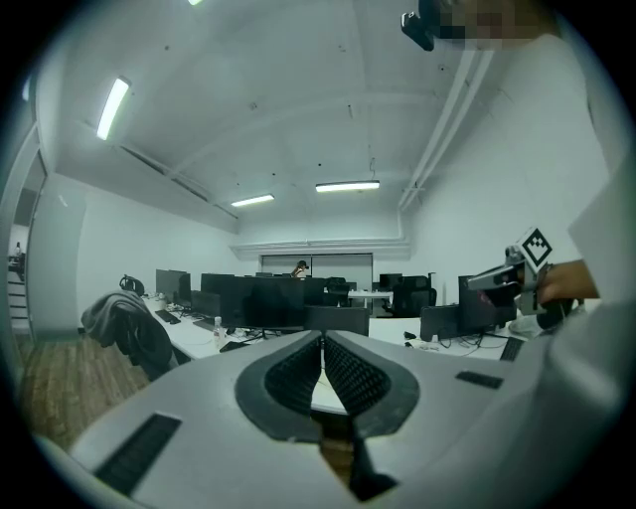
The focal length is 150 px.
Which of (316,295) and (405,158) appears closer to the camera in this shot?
(316,295)

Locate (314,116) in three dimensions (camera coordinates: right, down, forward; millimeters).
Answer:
(-76, -2085, 1786)

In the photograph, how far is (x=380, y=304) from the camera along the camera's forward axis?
3738mm

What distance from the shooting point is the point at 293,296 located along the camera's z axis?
0.986 meters

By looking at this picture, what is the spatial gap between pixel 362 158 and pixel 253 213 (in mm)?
3817

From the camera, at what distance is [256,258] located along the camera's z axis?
463.6 cm

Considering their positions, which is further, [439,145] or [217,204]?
[217,204]

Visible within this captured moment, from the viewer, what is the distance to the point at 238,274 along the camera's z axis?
4.707 meters

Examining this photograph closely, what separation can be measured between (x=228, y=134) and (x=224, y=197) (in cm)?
236.0

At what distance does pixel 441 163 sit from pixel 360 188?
5.066 ft

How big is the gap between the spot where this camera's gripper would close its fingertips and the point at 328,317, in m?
1.005

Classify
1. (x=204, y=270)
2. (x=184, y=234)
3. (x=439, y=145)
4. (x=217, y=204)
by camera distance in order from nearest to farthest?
(x=439, y=145) → (x=184, y=234) → (x=204, y=270) → (x=217, y=204)

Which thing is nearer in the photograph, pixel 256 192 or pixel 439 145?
pixel 439 145

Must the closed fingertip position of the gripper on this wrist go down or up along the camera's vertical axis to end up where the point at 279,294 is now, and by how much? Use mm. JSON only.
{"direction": "down", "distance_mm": 218}

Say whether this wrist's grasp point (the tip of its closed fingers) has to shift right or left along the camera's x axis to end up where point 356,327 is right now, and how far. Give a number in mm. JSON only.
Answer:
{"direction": "right", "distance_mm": 249}

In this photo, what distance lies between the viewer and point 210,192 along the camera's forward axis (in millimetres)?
3570

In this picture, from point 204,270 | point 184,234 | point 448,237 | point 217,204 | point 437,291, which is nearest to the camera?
point 448,237

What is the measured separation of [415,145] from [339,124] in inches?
55.73

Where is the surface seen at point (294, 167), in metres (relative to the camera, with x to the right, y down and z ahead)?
(-0.530, -1.867, 2.910)

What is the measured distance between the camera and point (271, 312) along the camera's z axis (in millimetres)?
963

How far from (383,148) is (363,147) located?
367 millimetres

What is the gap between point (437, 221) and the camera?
2280 mm

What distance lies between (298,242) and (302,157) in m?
1.978

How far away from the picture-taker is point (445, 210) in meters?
1.996

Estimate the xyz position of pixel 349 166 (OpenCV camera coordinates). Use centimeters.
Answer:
(61.6, -183.7, 281.6)

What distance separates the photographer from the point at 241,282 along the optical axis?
974mm

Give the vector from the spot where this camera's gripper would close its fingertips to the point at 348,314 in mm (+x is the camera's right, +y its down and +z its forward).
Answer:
(193, 366, 889)
